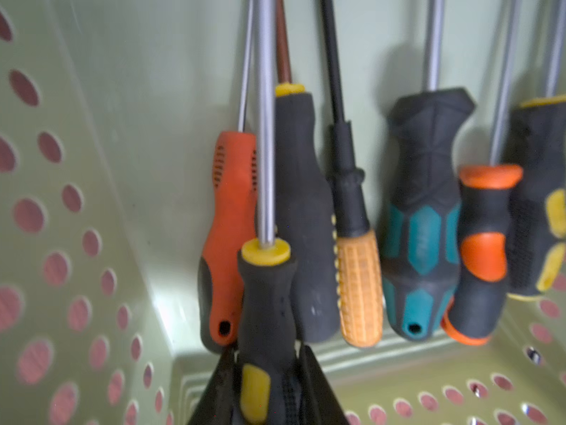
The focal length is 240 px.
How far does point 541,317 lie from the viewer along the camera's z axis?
12.9 centimetres

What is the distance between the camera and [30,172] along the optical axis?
6.3cm

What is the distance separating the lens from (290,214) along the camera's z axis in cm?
9.1

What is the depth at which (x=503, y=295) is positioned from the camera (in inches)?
4.46

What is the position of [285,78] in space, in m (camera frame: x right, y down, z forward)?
(0.001, -0.046, 0.088)

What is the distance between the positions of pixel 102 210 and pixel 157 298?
49 mm

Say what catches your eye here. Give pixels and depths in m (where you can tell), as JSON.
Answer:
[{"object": "black-and-yellow screwdriver", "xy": [267, 305]}, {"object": "light green bin", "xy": [139, 110], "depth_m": 0.088}]

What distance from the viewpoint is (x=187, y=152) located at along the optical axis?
9.6 cm

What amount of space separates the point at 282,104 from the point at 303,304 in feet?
0.239

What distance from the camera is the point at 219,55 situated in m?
0.087

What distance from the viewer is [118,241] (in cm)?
9.6

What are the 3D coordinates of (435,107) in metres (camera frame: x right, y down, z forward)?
(0.053, -0.034, 0.087)

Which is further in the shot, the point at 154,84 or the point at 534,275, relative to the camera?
the point at 534,275

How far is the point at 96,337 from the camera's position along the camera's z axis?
78 millimetres

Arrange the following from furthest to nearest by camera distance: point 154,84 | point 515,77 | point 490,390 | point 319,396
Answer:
point 490,390
point 515,77
point 154,84
point 319,396

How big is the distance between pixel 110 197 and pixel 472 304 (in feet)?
0.542

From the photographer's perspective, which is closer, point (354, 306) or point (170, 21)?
point (170, 21)

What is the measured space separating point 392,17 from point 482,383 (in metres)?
0.188
